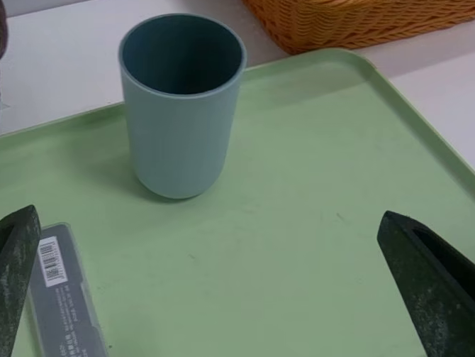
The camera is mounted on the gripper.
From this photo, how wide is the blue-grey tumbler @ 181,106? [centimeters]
Close to 6.4 centimeters.

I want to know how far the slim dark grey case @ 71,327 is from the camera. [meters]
Maybe 0.264 meters.

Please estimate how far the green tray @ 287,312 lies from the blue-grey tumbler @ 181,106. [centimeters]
Somewhere around 14.3 centimeters.

